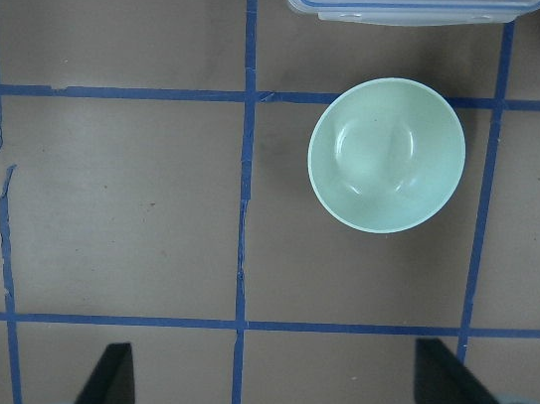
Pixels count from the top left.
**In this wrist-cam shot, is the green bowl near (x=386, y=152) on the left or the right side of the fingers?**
Right

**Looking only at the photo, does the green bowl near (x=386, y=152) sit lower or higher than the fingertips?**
Higher

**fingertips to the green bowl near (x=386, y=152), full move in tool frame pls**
12.9 centimetres right, then 6.0 centimetres up, then 29.3 centimetres forward

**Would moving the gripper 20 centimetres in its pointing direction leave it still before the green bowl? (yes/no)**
Yes

